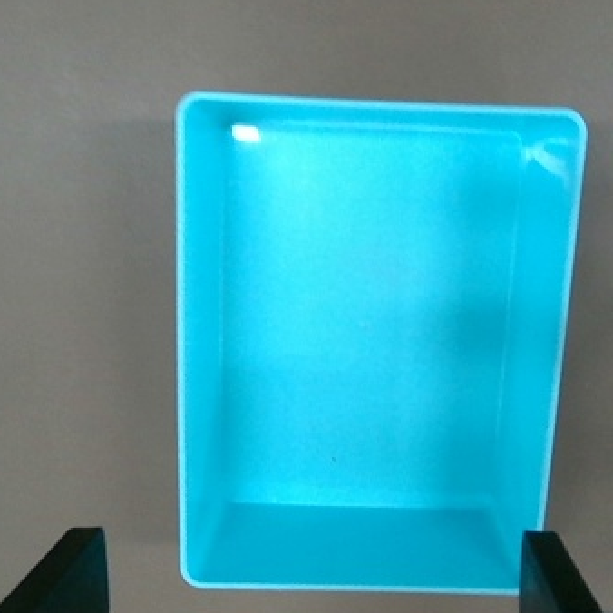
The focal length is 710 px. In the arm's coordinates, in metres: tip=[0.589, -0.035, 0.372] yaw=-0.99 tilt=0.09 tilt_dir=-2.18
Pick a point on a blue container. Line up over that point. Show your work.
Blue container: pixel (378, 251)
Going straight down, the gripper lands at: (326, 301)
Gap right in the picture ~ 0.040 m
Gap up in the picture ~ 0.037 m
Picture right, in the arm's axes = (cos(yaw), sin(yaw)) = (cos(-0.99), sin(-0.99)) = (0.549, -0.836)
Picture up, in the arm's axes = (-sin(yaw), cos(yaw)) = (0.836, 0.549)
Move = gap right * picture right + gap up * picture up = 0.040 * (0.549, -0.836) + 0.037 * (0.836, 0.549) = (0.053, -0.013) m
Goal = tip + move = (0.589, -0.035) + (0.053, -0.013) = (0.642, -0.048) m
Length of the move = sqrt(0.053**2 + (-0.013)**2) = 0.055 m
Lined up before moving (within 0.02 m)? 0.055 >= 0.02, so no
